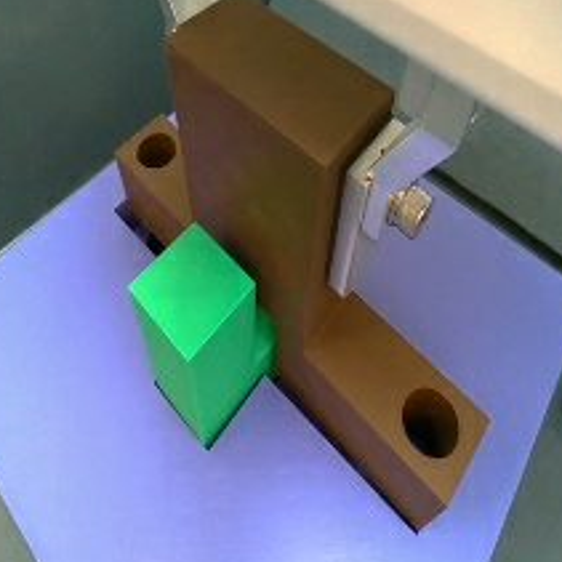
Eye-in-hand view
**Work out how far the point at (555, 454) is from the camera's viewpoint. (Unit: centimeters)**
Approx. 23.2cm.

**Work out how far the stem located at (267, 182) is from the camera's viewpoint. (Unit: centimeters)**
Approx. 12.0cm.

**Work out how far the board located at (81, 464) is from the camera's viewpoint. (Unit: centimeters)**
Approx. 15.7cm.

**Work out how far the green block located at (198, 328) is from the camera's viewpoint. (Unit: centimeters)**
Approx. 12.8cm.

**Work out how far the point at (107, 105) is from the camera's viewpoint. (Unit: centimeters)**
Approx. 29.7cm.

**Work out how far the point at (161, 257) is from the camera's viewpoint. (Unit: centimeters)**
Approx. 13.9cm.

